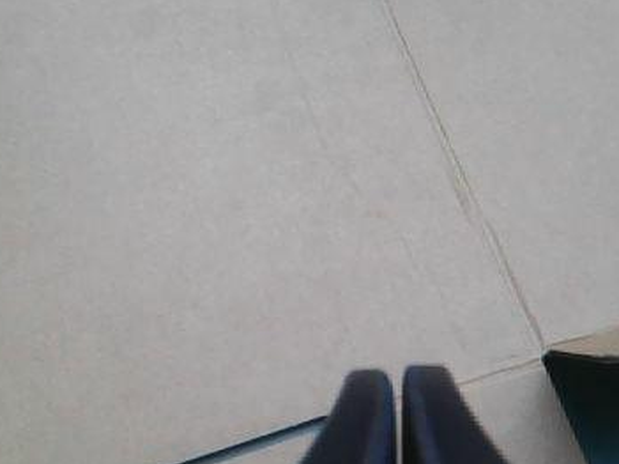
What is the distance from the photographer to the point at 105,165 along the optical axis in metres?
0.274

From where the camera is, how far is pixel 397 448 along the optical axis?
101mm

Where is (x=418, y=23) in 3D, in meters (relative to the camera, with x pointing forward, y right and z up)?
(0.297, 0.037, 0.072)

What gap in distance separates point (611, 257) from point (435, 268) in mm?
53

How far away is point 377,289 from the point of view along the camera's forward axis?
0.829ft

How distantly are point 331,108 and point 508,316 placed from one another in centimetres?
8.8

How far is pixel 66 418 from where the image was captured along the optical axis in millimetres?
239

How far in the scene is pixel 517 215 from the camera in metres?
0.262

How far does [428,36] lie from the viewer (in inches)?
11.59

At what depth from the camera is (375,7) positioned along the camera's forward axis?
30.0cm

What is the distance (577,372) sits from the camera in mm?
240

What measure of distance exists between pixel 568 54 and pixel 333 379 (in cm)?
13.8

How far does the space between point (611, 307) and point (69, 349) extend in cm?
15.2

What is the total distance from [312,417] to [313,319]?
0.028m

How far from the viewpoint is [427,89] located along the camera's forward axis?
0.284 metres

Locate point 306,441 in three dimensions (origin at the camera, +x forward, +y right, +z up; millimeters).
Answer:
(234, 0, -55)

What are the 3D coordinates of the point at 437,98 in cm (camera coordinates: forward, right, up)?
(28.2, 4.2, 4.4)

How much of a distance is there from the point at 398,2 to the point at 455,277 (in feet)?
0.346
